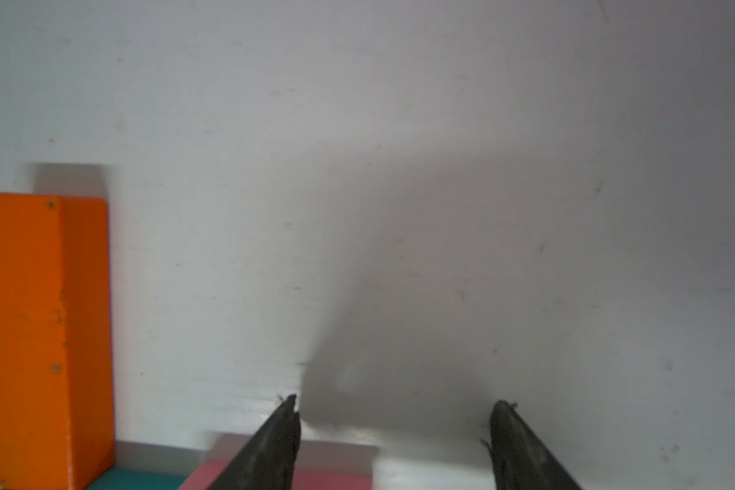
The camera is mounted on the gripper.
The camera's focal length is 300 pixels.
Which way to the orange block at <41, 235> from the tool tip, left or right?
left
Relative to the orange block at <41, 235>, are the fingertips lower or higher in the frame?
lower
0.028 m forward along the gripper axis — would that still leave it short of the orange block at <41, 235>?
no
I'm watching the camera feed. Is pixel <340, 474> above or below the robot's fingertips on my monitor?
below
